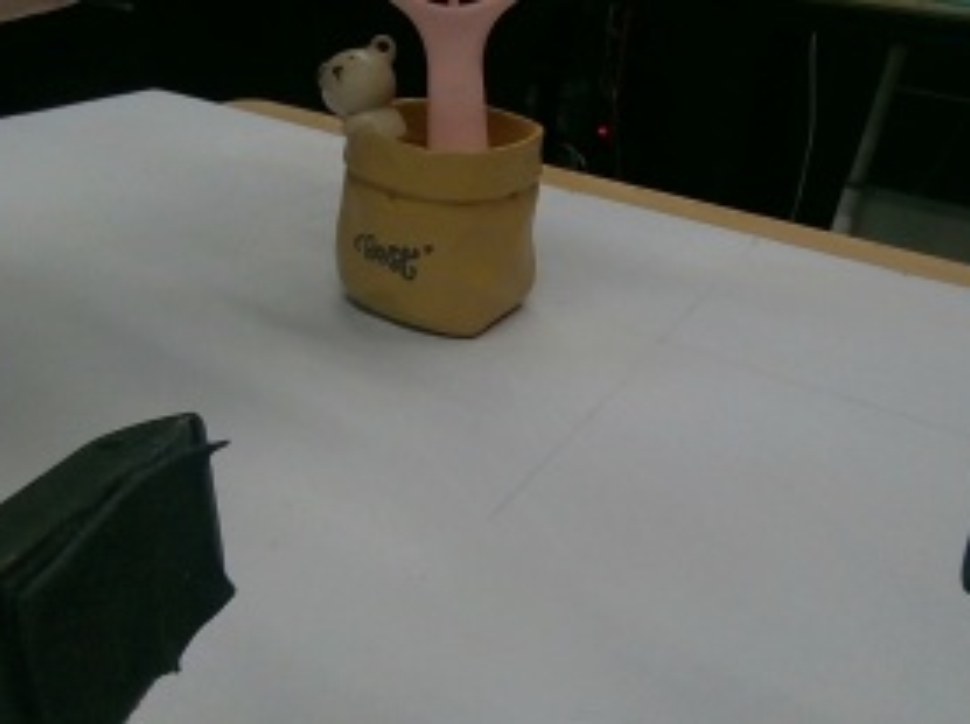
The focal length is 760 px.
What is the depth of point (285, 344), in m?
0.301
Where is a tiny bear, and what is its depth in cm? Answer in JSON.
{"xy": [355, 75], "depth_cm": 27.2}
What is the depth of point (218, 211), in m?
0.412
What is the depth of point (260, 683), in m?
0.175
